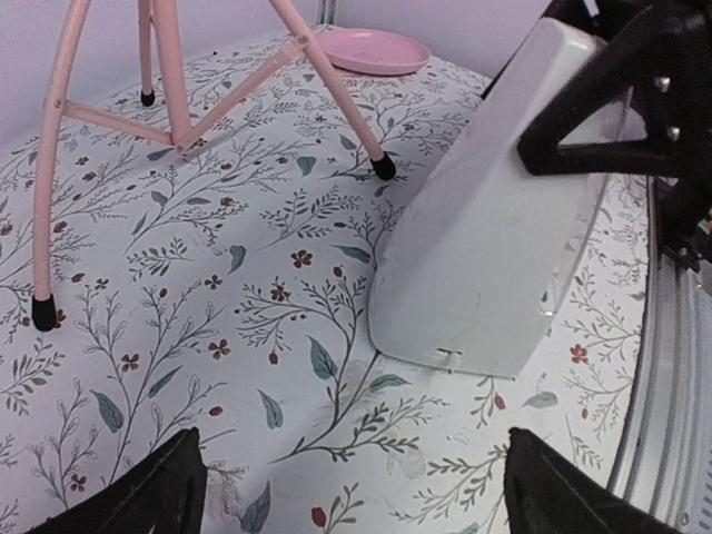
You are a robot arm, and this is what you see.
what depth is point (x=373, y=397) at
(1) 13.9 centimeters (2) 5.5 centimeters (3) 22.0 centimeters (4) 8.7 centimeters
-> 3
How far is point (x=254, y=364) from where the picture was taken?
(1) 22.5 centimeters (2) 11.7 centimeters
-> 1
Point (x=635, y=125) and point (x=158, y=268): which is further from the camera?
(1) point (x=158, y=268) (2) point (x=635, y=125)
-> 2
